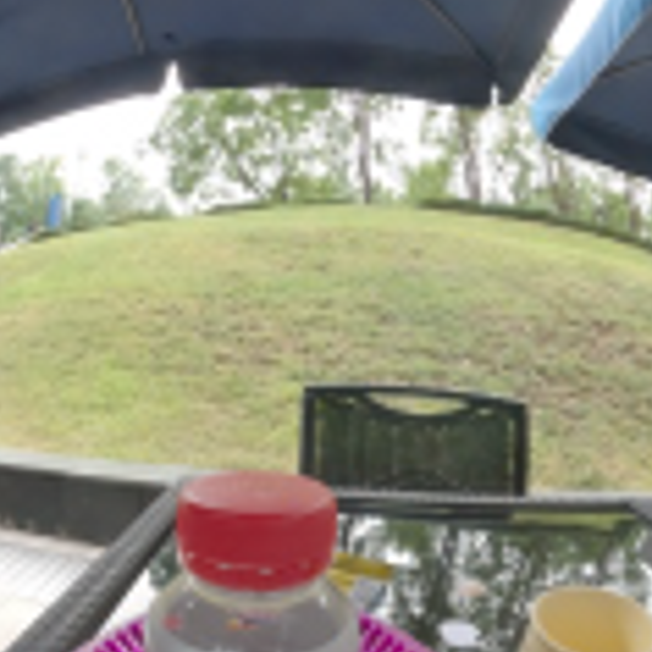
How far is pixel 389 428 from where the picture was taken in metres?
0.955

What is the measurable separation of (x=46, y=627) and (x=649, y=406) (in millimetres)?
3847

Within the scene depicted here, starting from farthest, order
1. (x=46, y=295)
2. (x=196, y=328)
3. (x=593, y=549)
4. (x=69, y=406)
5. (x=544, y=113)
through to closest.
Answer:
(x=46, y=295) > (x=196, y=328) > (x=69, y=406) > (x=544, y=113) > (x=593, y=549)

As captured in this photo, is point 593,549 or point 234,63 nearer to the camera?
point 593,549

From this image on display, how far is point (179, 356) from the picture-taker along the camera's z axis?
3.287 meters

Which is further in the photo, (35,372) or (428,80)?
(35,372)

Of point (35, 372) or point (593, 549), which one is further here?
point (35, 372)

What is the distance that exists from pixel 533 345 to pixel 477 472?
2.966m

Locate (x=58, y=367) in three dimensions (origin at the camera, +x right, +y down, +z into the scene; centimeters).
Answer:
(-194.3, 24.6, 315.0)

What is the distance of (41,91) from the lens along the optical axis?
1.662 m

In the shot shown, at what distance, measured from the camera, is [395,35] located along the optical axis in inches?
60.15

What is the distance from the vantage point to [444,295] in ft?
13.482

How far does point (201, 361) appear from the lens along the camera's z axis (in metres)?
3.232

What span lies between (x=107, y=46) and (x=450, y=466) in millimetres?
1881

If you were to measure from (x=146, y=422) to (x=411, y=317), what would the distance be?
7.097ft

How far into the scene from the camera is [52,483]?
1689 millimetres

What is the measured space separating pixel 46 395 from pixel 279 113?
351.9 cm

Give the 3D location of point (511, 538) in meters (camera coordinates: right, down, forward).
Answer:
(0.244, 0.250, 0.534)

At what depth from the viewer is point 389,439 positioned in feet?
3.096

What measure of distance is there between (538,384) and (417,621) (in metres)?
3.163

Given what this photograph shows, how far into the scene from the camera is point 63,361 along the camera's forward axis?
3220mm

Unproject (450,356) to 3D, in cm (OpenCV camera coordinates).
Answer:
(89.2, 18.8, 338.2)

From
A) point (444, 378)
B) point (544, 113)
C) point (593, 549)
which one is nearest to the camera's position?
point (593, 549)
